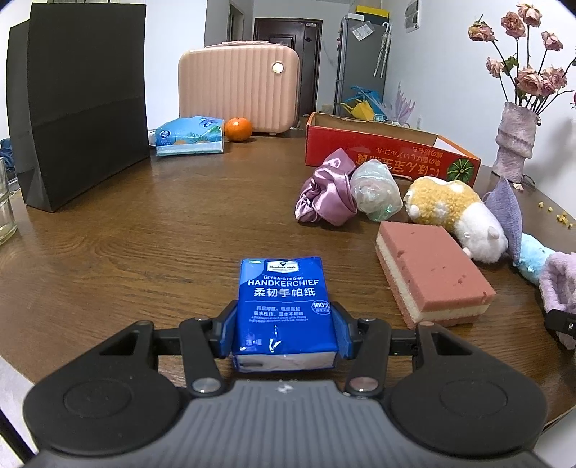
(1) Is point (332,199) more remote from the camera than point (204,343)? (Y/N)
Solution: Y
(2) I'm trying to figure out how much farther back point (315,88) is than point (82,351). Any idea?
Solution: around 410.7 cm
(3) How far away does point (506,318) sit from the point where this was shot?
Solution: around 17.1 cm
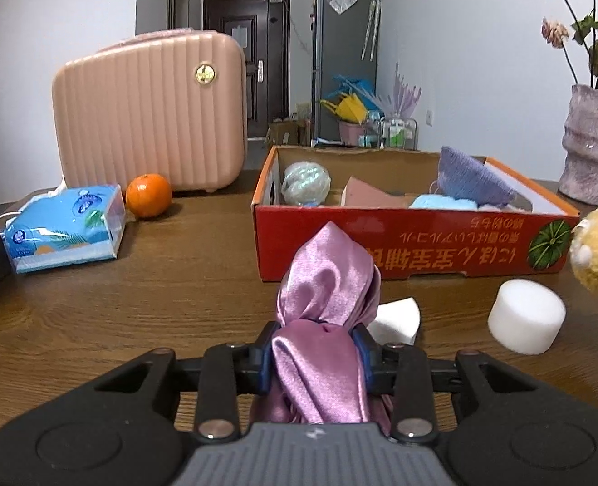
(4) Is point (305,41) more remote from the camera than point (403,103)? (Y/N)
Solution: Y
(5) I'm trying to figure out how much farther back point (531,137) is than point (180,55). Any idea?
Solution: around 54.5 cm
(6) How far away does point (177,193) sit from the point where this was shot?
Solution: around 49.6 cm
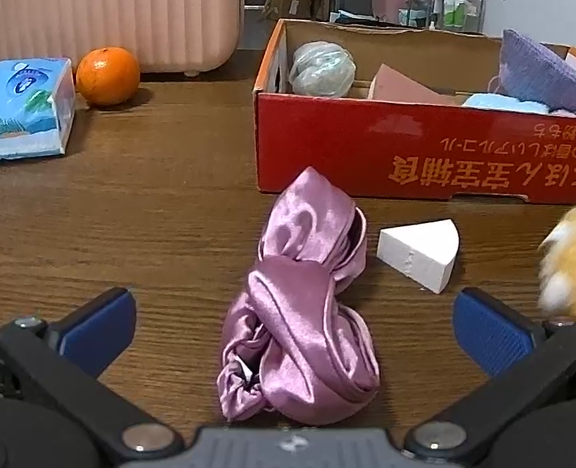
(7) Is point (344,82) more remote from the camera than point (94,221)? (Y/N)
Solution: Y
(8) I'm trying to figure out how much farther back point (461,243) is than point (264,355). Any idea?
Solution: around 10.7 cm
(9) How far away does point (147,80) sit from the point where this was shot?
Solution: around 51.3 cm
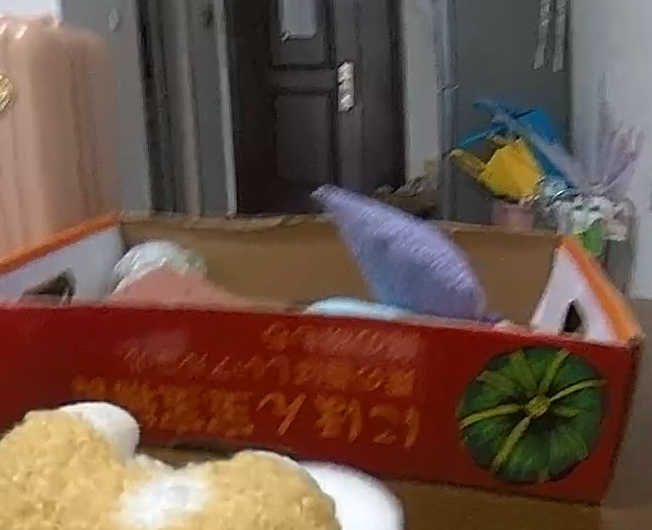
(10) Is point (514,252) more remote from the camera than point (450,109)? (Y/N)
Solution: N
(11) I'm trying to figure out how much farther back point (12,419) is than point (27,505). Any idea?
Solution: around 19.4 cm
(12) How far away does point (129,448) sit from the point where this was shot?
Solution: around 14.2 cm
